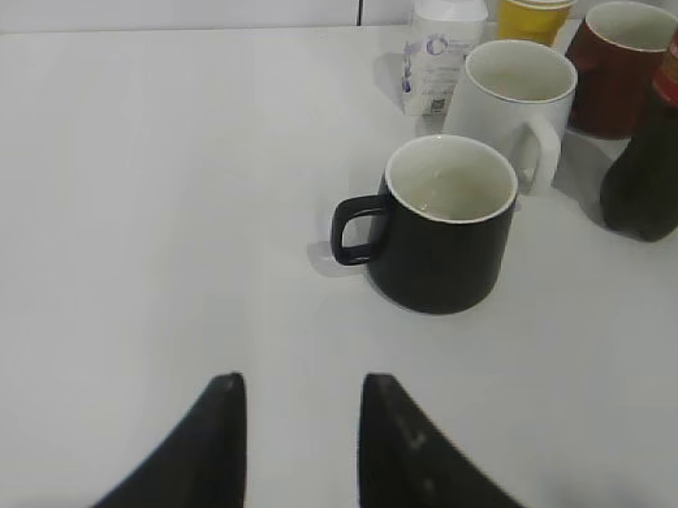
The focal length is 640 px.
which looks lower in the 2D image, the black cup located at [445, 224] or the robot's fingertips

The robot's fingertips are lower in the 2D image.

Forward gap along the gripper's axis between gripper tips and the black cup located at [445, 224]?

Roughly 25.3 centimeters.

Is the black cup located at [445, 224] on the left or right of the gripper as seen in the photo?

My answer: right.

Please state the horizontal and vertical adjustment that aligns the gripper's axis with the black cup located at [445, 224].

It's 8.8 centimeters to the right and 4.3 centimeters down.

